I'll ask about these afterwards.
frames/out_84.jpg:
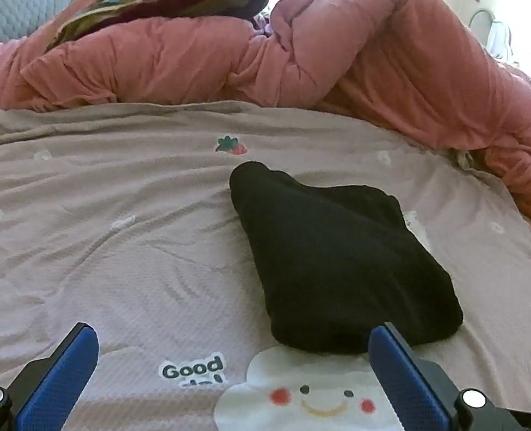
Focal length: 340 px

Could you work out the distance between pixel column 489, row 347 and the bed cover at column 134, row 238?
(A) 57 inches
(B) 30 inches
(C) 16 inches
(C)
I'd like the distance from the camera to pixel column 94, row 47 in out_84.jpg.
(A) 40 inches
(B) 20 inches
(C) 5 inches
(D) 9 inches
(B)
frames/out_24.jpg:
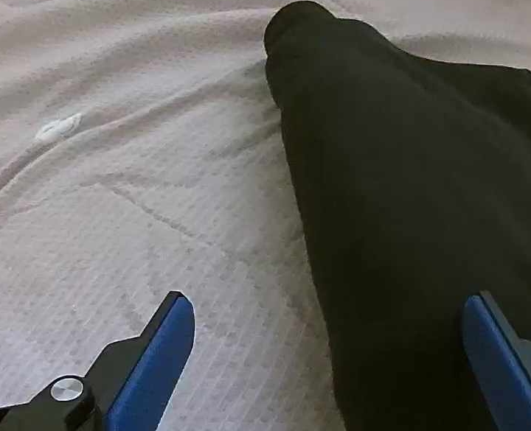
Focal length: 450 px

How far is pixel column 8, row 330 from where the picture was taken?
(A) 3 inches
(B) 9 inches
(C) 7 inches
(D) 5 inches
(C)
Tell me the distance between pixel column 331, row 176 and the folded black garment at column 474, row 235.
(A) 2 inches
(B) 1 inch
(A)
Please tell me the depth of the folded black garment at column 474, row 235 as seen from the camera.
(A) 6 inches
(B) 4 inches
(A)
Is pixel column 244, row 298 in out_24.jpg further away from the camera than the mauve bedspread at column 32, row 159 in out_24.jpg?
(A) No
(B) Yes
(A)
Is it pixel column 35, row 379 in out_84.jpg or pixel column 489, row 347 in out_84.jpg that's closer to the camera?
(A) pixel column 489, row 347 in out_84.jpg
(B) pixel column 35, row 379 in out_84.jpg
(B)
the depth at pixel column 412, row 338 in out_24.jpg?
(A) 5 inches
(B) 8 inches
(A)
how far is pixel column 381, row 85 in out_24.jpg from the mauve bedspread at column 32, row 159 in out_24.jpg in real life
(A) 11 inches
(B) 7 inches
(B)
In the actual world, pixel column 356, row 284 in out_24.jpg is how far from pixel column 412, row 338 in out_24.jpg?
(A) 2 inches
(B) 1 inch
(B)
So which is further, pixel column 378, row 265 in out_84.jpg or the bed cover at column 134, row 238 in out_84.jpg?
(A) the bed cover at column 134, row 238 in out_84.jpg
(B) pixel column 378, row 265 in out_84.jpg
(A)
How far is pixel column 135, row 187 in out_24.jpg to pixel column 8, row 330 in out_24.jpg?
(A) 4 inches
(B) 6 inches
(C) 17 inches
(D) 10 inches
(A)
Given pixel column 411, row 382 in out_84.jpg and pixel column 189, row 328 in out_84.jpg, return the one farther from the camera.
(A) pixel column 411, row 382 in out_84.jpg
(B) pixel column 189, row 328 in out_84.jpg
(B)
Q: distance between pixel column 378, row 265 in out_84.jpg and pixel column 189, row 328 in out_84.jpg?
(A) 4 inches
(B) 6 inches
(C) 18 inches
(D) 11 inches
(B)
